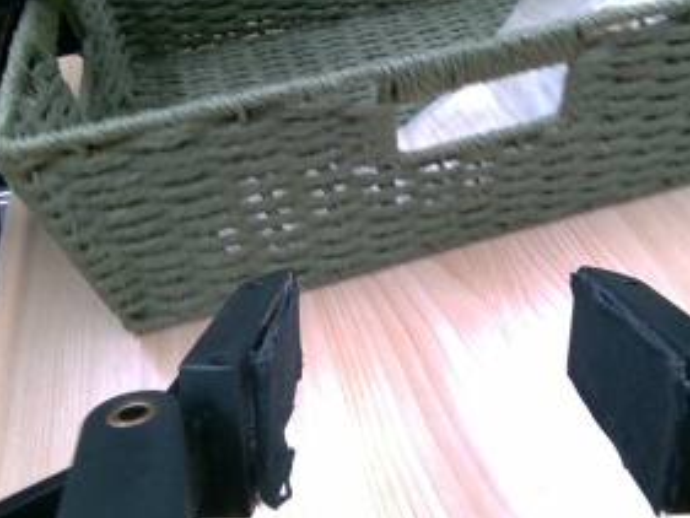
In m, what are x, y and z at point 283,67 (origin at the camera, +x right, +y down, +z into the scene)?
(-0.046, -0.146, 0.415)

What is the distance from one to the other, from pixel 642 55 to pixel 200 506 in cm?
25.4

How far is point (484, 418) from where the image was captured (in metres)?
0.236

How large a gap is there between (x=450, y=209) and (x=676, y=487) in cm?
21.3

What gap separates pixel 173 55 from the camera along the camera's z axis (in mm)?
436

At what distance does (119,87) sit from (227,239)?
0.189 metres

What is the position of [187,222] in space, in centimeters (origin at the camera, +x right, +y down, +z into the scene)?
(-6.7, -1.6, 23.7)

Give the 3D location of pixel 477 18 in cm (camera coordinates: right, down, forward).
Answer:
(11.0, -19.9, 43.7)

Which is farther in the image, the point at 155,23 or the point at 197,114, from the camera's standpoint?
the point at 155,23

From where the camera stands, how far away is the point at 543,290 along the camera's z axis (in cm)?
27.4

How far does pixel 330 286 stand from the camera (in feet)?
0.954

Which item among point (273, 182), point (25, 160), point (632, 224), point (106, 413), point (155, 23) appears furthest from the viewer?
point (155, 23)

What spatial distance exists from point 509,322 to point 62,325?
23.3cm

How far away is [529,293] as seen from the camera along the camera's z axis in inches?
10.81

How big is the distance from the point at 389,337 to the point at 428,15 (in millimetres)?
304

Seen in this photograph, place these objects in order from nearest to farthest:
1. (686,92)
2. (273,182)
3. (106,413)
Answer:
(106,413), (273,182), (686,92)

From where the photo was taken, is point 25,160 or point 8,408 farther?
point 8,408

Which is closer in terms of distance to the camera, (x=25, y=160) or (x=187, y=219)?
(x=25, y=160)

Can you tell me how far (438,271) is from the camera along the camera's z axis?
29.0cm

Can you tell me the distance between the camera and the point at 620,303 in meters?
0.081

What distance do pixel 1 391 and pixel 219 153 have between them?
0.554 ft

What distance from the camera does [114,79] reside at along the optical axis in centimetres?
36.2

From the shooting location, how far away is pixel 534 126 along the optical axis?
0.816 ft
